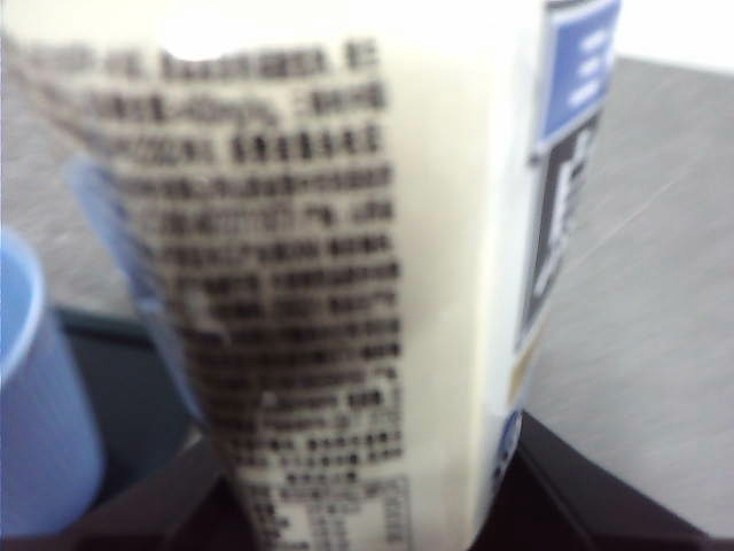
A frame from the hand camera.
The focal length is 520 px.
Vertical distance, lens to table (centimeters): 24
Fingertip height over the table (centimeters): 13
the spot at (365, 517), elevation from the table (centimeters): 16
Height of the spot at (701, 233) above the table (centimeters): 0
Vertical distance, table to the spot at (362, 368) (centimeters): 18
